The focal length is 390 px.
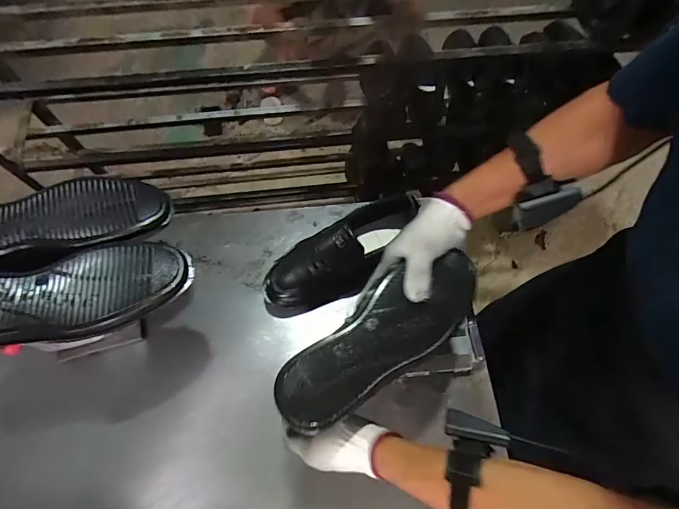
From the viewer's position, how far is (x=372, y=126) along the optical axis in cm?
112.9

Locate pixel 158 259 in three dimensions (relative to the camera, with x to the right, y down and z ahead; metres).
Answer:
(-0.225, 0.006, 0.488)

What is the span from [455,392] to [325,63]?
62.2 centimetres

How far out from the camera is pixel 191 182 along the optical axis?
1387mm

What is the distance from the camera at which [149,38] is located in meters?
0.739

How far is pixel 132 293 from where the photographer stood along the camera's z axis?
46.4cm

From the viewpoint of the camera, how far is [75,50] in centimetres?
76.2

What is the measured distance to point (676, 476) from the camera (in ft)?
1.427

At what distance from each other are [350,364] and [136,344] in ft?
1.267

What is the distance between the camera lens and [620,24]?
2.505 feet

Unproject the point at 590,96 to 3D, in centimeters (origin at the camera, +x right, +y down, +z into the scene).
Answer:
(27.8, -17.4, 43.3)

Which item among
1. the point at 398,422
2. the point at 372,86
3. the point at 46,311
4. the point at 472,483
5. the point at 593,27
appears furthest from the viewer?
the point at 372,86

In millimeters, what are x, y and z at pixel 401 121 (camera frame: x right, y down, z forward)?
(179, -383, 1125)

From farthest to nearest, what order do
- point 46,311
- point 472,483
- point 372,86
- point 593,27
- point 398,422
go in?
point 372,86, point 593,27, point 398,422, point 46,311, point 472,483

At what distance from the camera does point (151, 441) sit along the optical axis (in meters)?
0.581

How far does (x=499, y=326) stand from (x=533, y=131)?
378mm

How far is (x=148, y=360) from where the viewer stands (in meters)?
0.617

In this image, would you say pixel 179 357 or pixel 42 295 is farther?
pixel 179 357

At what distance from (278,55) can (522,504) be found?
1455mm

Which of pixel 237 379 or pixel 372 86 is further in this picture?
pixel 372 86

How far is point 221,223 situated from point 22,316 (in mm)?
339

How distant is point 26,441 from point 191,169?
0.788 m

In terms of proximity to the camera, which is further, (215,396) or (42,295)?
(215,396)
